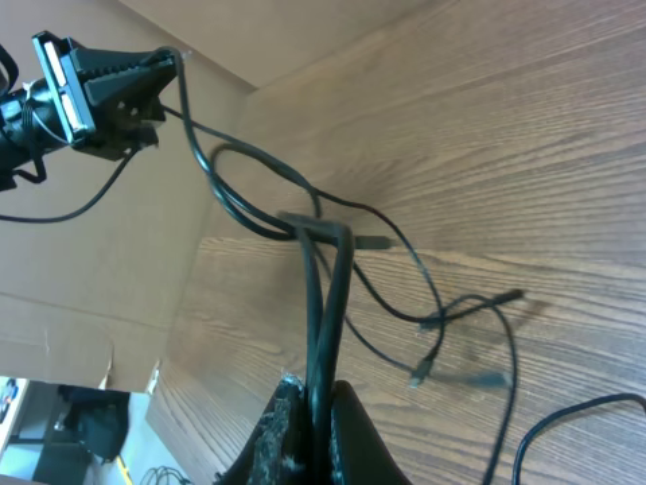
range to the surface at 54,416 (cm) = 310.1
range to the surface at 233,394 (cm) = 71.1
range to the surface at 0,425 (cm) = 281.0
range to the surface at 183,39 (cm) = 94.7
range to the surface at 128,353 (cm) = 96.4
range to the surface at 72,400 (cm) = 313.1
